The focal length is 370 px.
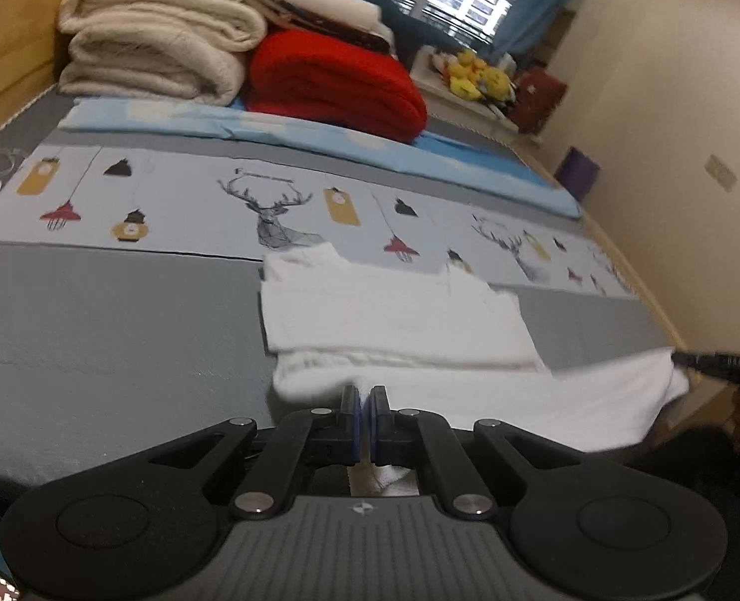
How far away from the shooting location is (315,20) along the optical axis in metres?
0.838

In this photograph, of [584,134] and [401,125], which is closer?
[401,125]

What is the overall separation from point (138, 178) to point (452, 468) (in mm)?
714

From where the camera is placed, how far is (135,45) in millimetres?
642

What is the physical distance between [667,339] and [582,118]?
1234 millimetres

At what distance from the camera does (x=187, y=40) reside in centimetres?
68.4

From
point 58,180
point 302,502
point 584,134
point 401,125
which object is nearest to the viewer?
point 302,502

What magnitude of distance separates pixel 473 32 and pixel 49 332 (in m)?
2.756

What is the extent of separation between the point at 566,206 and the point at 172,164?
4.641 feet

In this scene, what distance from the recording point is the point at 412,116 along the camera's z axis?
3.481ft

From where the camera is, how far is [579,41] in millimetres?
1427

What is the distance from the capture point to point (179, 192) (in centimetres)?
58.4

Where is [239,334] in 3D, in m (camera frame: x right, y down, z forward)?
(-0.164, 0.042, 0.448)

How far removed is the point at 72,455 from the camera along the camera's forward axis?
0.849ft

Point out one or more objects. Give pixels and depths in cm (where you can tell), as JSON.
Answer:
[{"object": "folded red blanket", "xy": [336, 86], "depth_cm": 91.8}, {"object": "grey bedspread", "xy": [116, 330], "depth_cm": 37.3}, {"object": "cream wall", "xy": [675, 120]}, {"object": "light blue sheet", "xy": [325, 137], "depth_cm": 91.8}, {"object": "pale printed band", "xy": [175, 205]}]

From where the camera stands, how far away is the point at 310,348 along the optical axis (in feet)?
1.508

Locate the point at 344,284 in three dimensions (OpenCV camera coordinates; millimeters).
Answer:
(-39, -25, 566)

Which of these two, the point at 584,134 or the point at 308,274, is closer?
the point at 308,274
